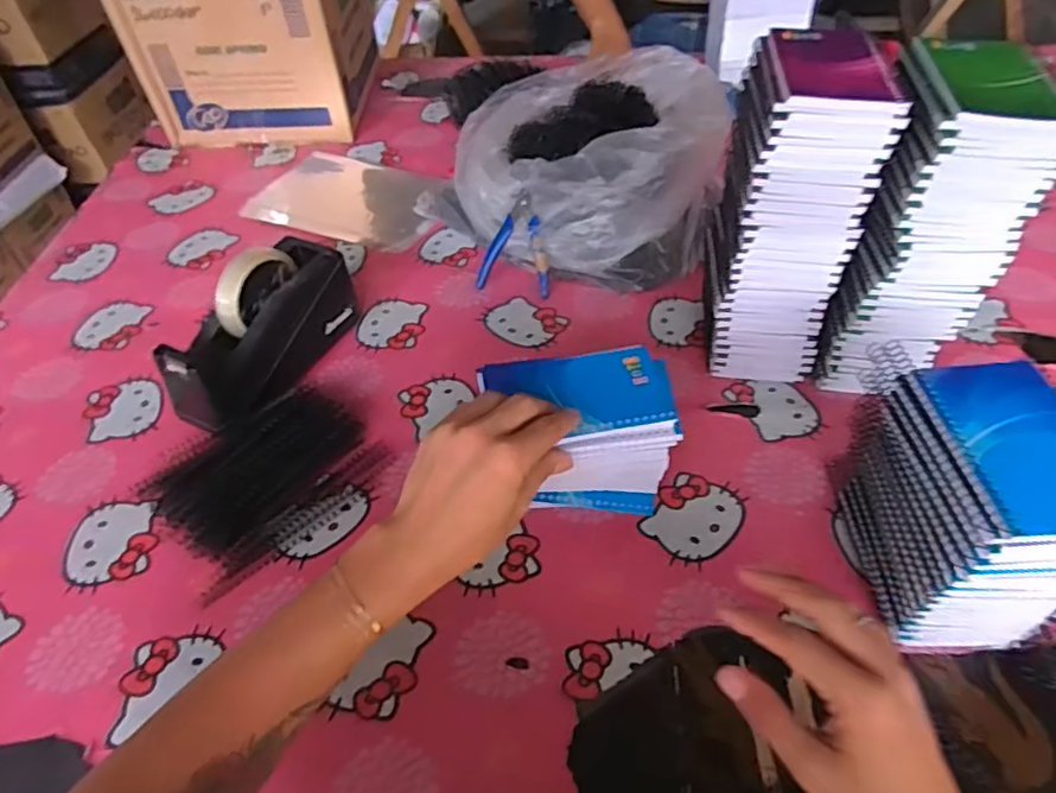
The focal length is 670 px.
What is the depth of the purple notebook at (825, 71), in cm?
49.6
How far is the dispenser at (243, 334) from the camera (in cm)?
64.9
